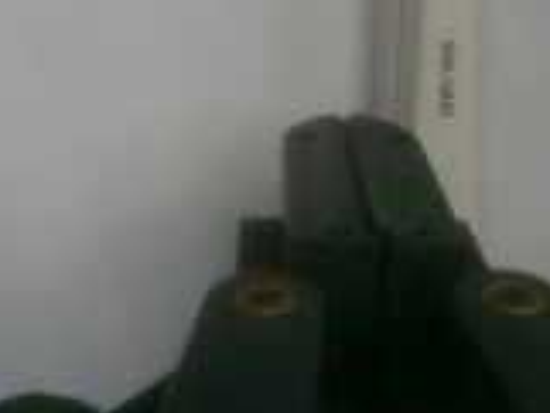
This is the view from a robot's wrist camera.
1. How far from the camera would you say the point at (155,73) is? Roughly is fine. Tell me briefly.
Depth: 5 inches.
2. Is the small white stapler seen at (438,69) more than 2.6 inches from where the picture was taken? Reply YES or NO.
YES.
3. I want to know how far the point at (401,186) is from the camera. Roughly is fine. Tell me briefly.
Close to 3 inches.
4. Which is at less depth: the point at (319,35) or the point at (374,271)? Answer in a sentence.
The point at (374,271) is nearer.
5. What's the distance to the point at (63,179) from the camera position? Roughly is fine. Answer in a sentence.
I'd say 4 inches.
